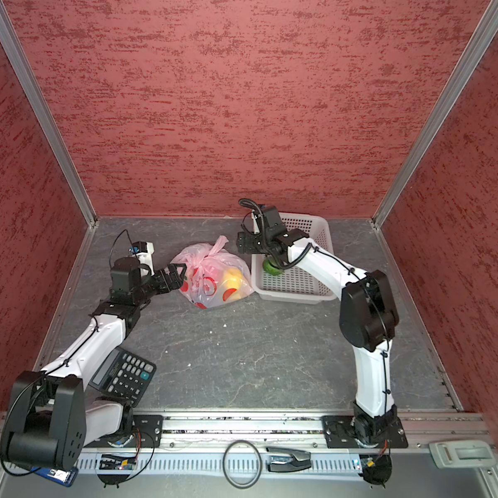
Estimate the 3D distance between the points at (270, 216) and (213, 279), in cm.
29.6
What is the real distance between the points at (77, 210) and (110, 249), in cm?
21.8
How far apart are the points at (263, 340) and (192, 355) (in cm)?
21.8
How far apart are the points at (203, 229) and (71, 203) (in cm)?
50.5
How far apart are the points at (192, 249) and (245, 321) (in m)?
0.290
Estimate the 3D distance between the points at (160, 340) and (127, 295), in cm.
30.1
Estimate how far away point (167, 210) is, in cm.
124.9
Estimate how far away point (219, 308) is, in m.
0.975
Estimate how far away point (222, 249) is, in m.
1.041
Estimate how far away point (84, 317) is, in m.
0.962
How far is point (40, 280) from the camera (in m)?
0.926
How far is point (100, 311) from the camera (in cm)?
62.3
